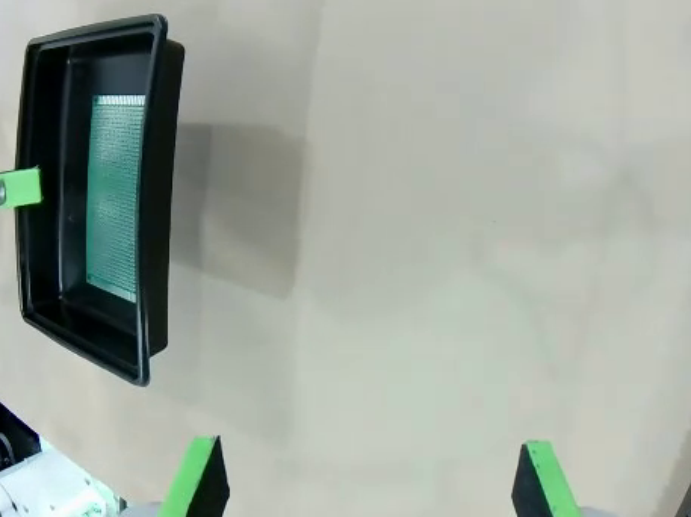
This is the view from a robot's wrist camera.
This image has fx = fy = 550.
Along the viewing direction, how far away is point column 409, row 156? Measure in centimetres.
About 26.2 cm
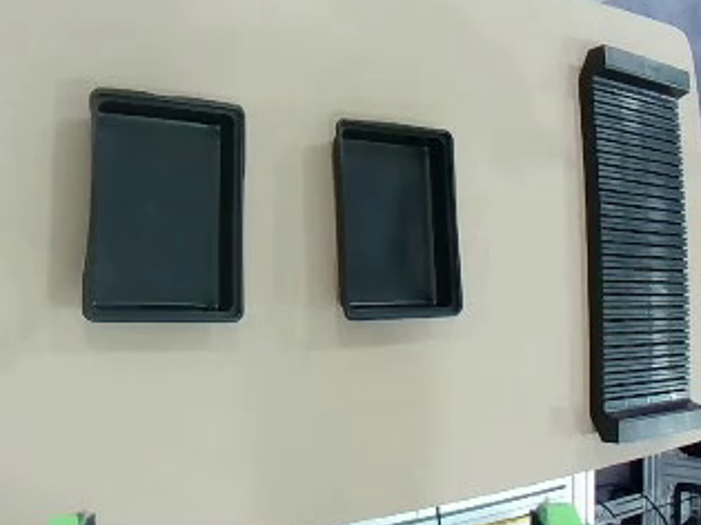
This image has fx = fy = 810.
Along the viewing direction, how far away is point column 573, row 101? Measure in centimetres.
About 95.3 cm
